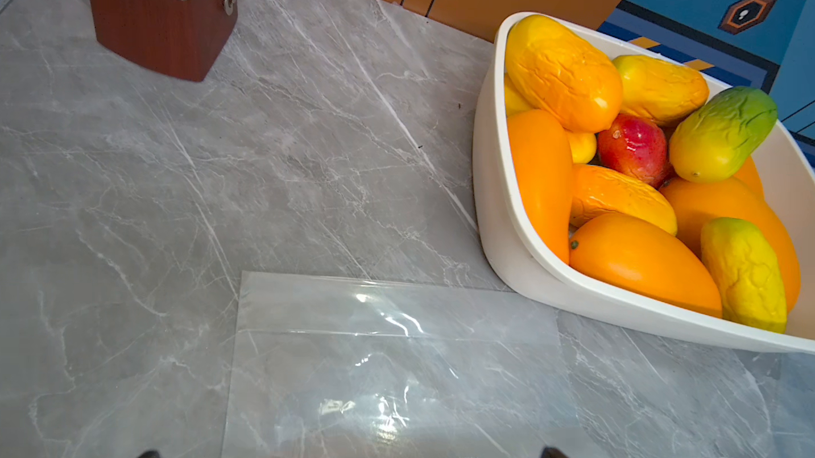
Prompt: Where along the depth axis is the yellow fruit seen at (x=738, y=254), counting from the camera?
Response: Roughly 12.2 inches

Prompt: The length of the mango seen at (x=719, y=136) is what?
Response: Roughly 4.0 inches

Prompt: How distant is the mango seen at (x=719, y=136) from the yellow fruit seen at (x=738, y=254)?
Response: Roughly 3.7 inches

